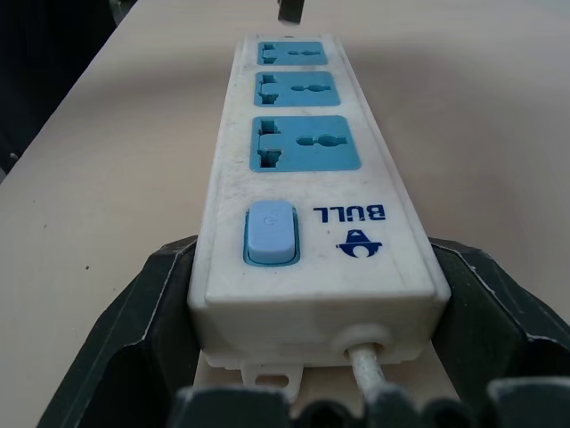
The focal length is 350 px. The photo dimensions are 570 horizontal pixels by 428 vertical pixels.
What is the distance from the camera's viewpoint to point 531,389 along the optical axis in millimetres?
51

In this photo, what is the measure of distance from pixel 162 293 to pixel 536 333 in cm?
6.6

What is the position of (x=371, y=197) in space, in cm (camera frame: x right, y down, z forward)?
(2.4, -0.4, 9.0)

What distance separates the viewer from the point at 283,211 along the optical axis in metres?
0.083

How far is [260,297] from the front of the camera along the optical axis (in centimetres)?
7.0

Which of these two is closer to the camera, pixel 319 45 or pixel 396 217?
pixel 396 217

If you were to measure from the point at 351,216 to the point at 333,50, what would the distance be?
0.124 m

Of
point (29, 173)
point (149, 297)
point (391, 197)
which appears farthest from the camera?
point (29, 173)

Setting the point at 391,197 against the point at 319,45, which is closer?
the point at 391,197

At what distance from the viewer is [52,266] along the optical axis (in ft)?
0.410

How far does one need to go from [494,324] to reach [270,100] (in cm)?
11.0

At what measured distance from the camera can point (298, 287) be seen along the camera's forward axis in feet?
0.233

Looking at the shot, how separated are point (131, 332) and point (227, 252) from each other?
2.6cm

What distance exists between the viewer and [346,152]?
0.108 metres

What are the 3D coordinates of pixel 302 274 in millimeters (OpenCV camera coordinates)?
(5, 13, 73)

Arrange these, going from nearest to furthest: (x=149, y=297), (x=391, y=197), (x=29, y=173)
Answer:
(x=149, y=297), (x=391, y=197), (x=29, y=173)

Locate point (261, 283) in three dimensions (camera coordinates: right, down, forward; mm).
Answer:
(-4, 14, 72)

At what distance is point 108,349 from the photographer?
58 mm

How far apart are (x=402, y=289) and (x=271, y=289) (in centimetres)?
2.6

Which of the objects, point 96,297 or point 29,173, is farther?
point 29,173

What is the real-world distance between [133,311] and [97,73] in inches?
9.89

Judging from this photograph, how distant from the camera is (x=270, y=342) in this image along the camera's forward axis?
78 mm

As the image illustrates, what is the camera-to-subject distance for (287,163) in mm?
103
